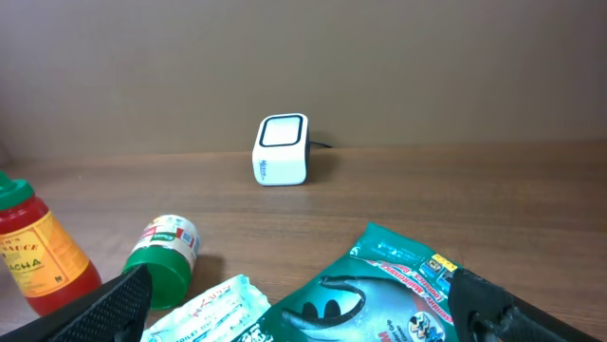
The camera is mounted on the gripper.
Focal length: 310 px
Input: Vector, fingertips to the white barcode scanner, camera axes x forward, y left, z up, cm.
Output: (40.7, 3.1, 6.6)
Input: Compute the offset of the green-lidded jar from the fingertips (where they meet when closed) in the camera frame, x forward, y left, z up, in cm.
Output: (21.7, 13.7, -4.7)
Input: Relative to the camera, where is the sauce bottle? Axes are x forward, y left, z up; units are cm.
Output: (28.7, 23.5, -9.2)
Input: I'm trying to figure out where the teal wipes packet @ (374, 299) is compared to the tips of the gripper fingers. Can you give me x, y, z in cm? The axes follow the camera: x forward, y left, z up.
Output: (17.0, -6.4, -7.7)
